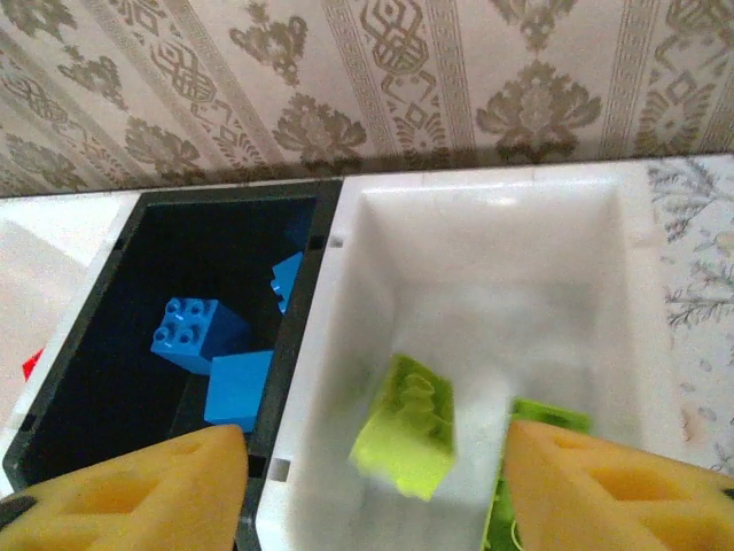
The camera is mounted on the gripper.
**Question:** camera to the black bin located at 173,264 distance pls
**Answer:** I'd say 25.2 centimetres.

**Question:** Which one is closer to the lens, point 458,533 or the lime green brick located at 407,426, in this image?
**Answer:** The nearer one is the lime green brick located at 407,426.

**Question:** Point 295,36 and point 603,377: which one is nearer to the camera?
**Answer:** I'd say point 603,377.

**Question:** Range to point 509,445?
**Answer:** Maybe 9.2 centimetres.

**Question:** Between point 509,445 and point 354,499, what's the distance?
**Answer:** The distance is about 12.0 centimetres.

